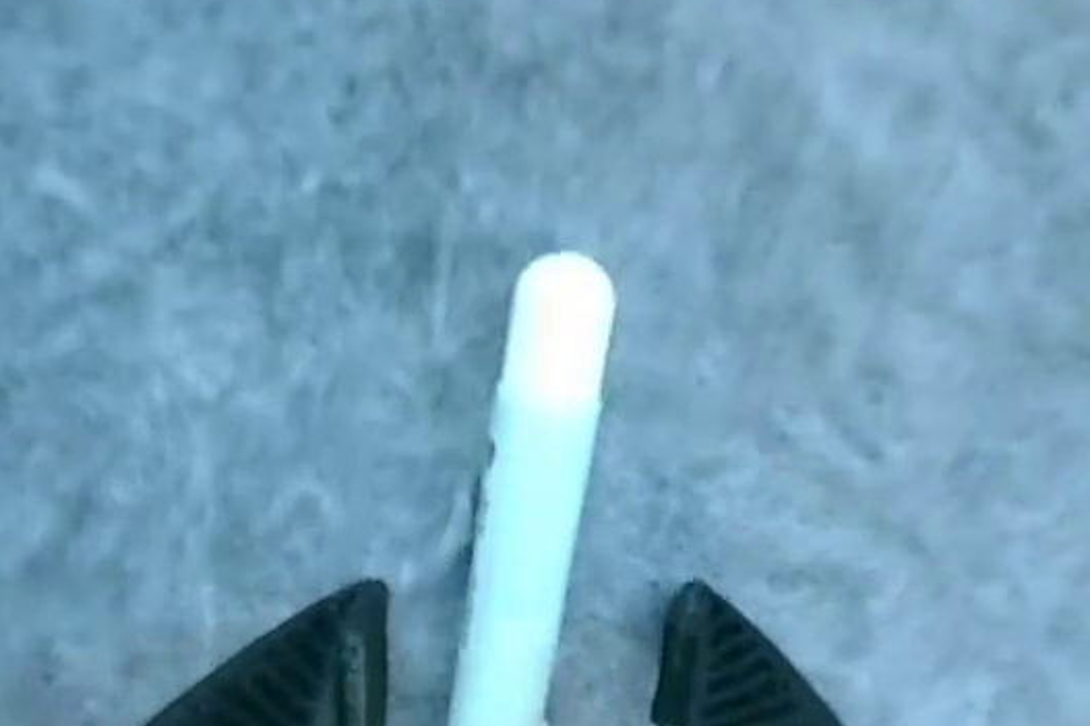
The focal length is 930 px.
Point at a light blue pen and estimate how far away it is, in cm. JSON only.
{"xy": [563, 305], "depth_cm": 10.9}
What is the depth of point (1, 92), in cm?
10.5
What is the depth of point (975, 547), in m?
0.119
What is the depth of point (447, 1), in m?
0.100
